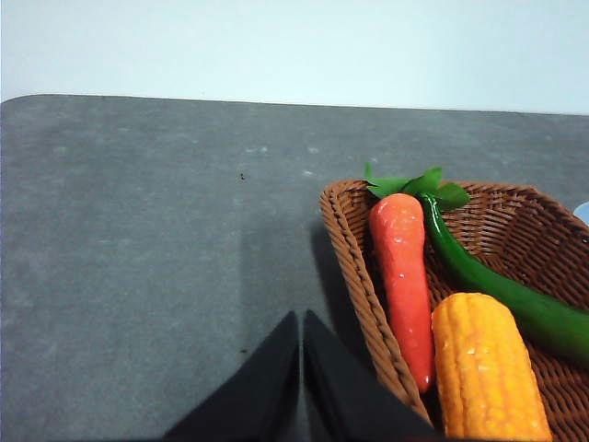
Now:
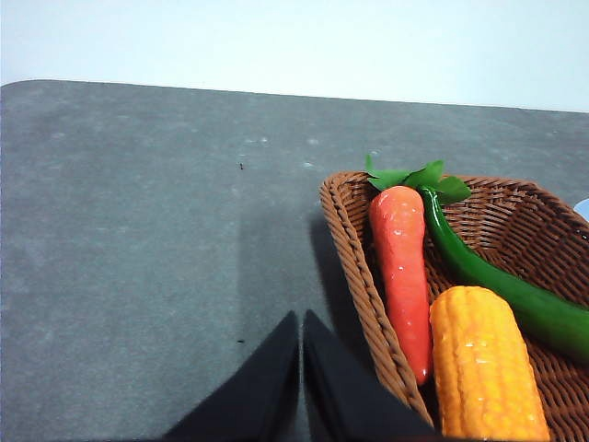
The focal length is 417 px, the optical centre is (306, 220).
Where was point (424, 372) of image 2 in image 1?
[427, 379]
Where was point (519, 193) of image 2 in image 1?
[518, 198]
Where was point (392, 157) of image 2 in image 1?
[392, 164]
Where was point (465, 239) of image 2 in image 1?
[465, 245]
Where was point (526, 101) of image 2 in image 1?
[525, 105]
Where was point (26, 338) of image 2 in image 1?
[30, 352]
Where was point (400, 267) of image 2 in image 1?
[401, 274]
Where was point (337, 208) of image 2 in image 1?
[337, 217]
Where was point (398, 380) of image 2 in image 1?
[400, 388]
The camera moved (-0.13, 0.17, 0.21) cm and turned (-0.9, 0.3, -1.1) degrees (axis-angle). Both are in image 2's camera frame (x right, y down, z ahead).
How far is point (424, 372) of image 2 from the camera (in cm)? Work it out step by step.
In image 1: (427, 379)
Lens distortion: small
Without the rotation = (427, 379) rotated by (0.9, -0.3, 1.1) degrees = (421, 374)
Shift in x = 421 - 424 = -3 px, too small to triangulate
Depth by eye ≈ 22.8 cm
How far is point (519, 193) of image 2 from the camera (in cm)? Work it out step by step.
In image 1: (518, 198)
Lens distortion: small
Without the rotation = (518, 198) rotated by (0.9, -0.3, 1.1) degrees = (516, 196)
Shift in x = 516 - 519 = -3 px, too small to triangulate
Depth by eye ≈ 35.8 cm
